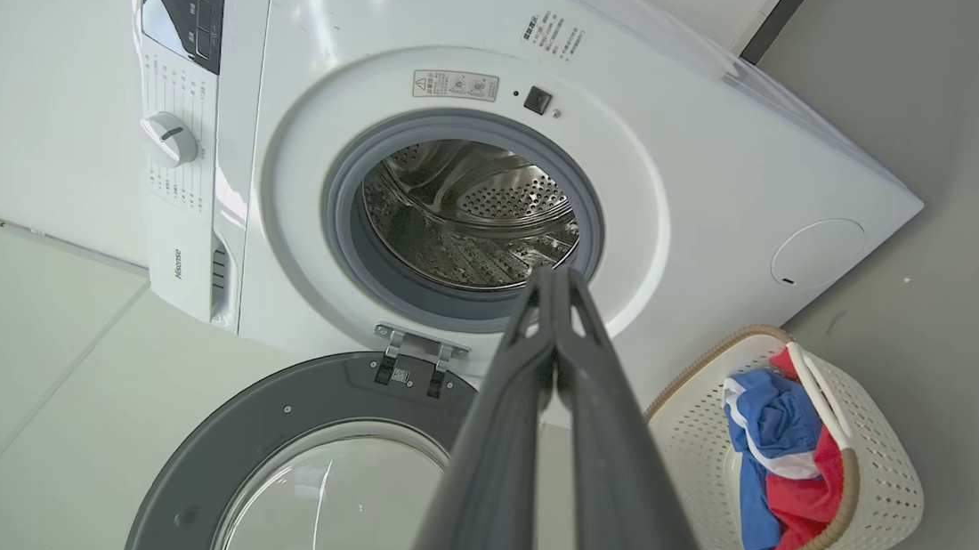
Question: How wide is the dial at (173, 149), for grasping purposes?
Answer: 0.046 meters.

